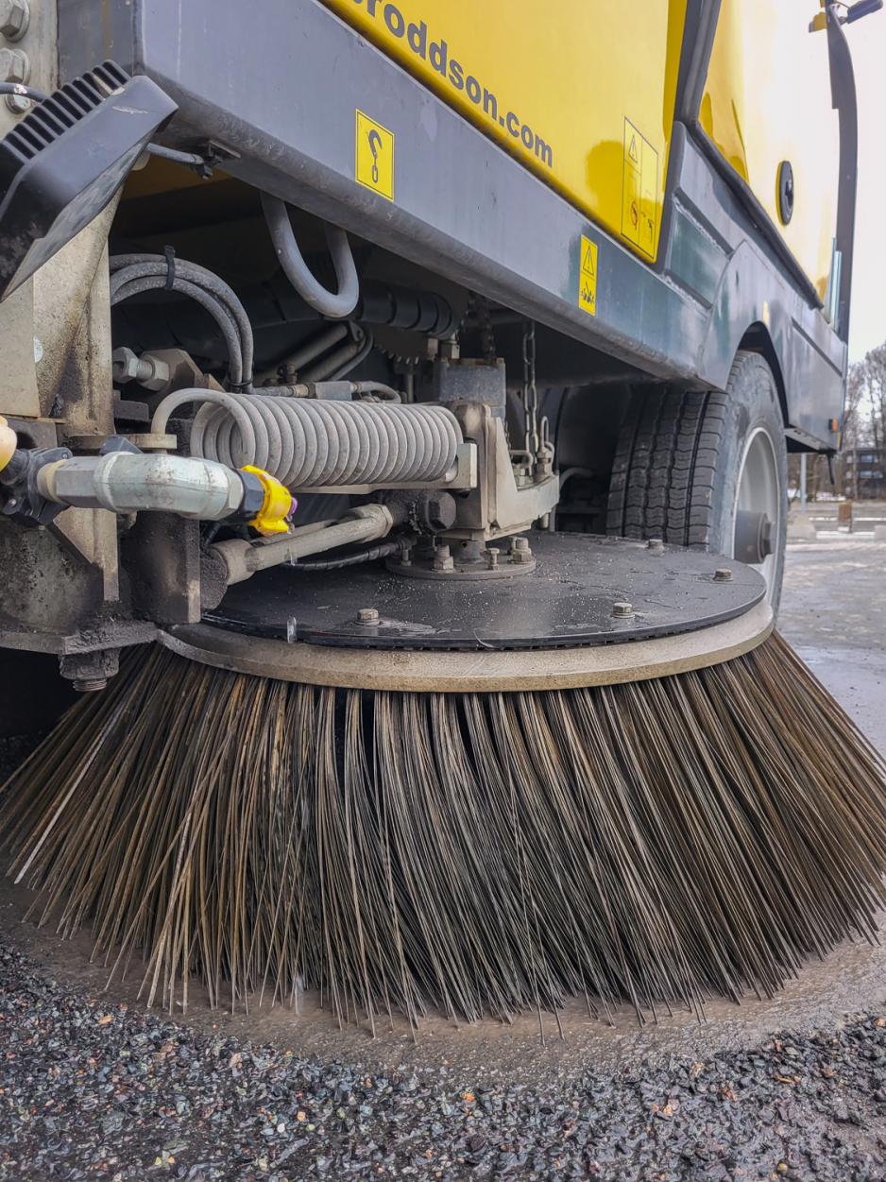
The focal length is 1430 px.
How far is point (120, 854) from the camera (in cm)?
136.5
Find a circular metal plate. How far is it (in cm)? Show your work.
Location: (471, 664)
Opposite edges: (160, 641), (769, 631)
Apparent span = √((769 - 160)² + (641 - 631)²) = 609 px
True span ≈ 56.3 cm
Distance from the camera = focal length · true span / apparent span = 1430 · 56.3 / 609 = 132.2 cm
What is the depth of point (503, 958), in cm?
127.2
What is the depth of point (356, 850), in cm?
127.4
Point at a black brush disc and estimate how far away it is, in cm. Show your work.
Location: (502, 603)
Opposite edges: (204, 617), (762, 584)
Apparent span = √((762 - 204)² + (617 - 584)²) = 559 px
True span ≈ 58.7 cm
Distance from the camera = focal length · true span / apparent span = 1430 · 58.7 / 559 = 150.2 cm
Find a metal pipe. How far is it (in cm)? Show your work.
Location: (143, 485)
Opposite edges: (37, 478), (243, 492)
Apparent span = √((243 - 37)² + (492 - 478)²) = 206 px
True span ≈ 14.7 cm
Distance from the camera = focal length · true span / apparent span = 1430 · 14.7 / 206 = 102.0 cm
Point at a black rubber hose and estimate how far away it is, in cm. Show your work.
Location: (197, 279)
Opposite edges: (118, 254), (252, 337)
Apparent span = √((252 - 118)² + (337 - 254)²) = 158 px
True span ≈ 14.2 cm
Distance from the camera = focal length · true span / apparent span = 1430 · 14.2 / 158 = 128.5 cm
